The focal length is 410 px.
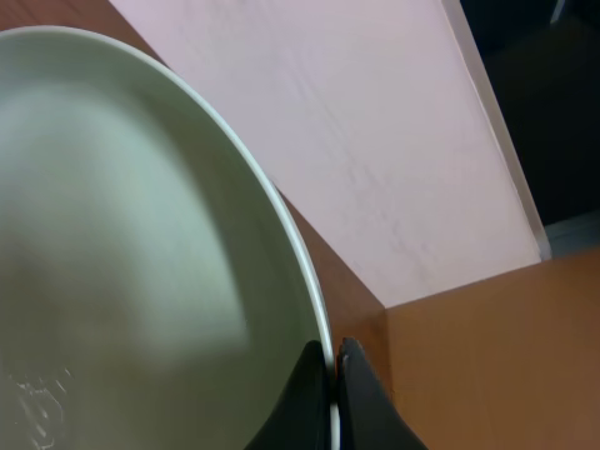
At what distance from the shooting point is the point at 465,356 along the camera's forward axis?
0.801 metres

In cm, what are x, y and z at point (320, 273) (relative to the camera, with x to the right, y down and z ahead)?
(3.9, 8.9, 75.2)

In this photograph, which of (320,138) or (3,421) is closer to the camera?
(3,421)

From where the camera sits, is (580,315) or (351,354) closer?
(351,354)

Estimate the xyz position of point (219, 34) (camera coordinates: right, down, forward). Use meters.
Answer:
(-0.104, -0.247, 0.529)

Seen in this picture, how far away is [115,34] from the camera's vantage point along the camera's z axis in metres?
0.507

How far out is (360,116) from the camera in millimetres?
616

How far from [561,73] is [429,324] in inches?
22.37

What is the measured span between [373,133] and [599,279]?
21.43 inches

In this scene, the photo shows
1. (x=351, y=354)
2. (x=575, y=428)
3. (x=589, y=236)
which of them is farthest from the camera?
(x=589, y=236)

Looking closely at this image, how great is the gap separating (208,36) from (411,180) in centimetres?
39.8

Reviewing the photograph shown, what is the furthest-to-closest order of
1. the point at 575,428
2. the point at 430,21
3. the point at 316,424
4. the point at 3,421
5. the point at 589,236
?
the point at 589,236 → the point at 575,428 → the point at 430,21 → the point at 3,421 → the point at 316,424

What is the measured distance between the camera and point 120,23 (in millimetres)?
525

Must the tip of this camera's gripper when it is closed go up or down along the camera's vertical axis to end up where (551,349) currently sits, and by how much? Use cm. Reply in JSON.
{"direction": "down", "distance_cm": 19.6}

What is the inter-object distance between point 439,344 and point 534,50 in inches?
23.63

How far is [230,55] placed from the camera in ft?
1.799

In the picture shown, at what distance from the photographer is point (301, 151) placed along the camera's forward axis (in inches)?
26.20

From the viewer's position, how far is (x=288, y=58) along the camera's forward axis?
1.800 feet

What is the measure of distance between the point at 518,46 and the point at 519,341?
0.551m

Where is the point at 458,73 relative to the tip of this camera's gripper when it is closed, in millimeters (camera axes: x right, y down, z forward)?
(221, -251, 469)

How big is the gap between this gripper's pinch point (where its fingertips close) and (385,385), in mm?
788

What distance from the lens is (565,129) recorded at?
0.789m

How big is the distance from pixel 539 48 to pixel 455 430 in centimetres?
71.1

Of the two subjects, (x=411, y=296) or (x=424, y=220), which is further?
(x=411, y=296)

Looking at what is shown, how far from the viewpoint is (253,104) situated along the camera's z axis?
603 mm

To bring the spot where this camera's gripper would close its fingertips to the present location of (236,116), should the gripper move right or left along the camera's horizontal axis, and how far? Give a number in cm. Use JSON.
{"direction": "left", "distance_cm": 10.0}

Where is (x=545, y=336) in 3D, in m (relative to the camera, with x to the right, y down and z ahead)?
(0.468, 0.213, 0.743)
